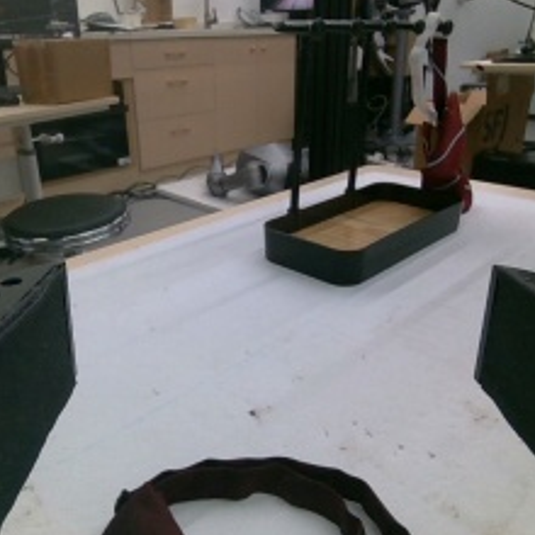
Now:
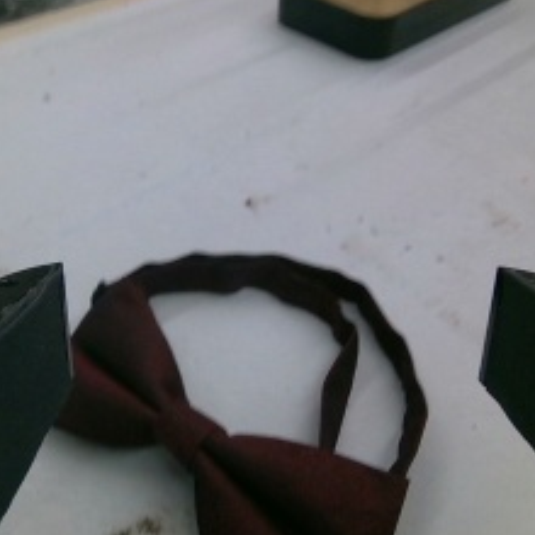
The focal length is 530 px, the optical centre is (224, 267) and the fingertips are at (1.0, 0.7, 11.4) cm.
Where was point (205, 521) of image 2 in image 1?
out of view
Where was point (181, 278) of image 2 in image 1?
[196, 484]
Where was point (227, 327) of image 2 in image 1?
[242, 532]
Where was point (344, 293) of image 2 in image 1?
[346, 491]
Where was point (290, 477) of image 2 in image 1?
out of view
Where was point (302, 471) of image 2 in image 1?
out of view
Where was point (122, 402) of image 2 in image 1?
out of view
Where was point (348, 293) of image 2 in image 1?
[351, 491]
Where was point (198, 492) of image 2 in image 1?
out of view
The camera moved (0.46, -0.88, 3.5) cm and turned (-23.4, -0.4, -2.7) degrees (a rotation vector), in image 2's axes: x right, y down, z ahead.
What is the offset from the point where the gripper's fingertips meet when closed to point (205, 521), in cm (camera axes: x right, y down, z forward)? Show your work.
In image 1: out of view, so can't triangulate
Depth by eye ≈ 14.4 cm
Right of the camera = (x - centre x) · depth / focal length = (205 - 224) · 14.4 / 530 = -0.5 cm
Down from the camera = (y - centre y) · depth / focal length = (521 - 267) · 14.4 / 530 = 6.9 cm
Offset = (right, down, depth) - fingertips = (-0.5, 6.9, 14.4) - (1.0, 0.7, 11.4) = (-1.5, 6.2, 3.0) cm
Between the fingers? no
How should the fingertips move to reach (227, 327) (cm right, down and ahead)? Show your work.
In image 1: (242, 532)
Lens distortion: small, but the point shifts too little to triangulate reliably
Depth by eye ≈ 20.4 cm
Right of the camera = (x - centre x) · depth / focal length = (227 - 224) · 20.4 / 530 = 0.1 cm
Down from the camera = (y - centre y) · depth / focal length = (327 - 267) · 20.4 / 530 = 2.3 cm
Offset = (right, down, depth) - fingertips = (0.1, 2.3, 20.4) - (1.0, 0.7, 11.4) = (-0.9, 1.6, 9.0) cm
Between the fingers? no
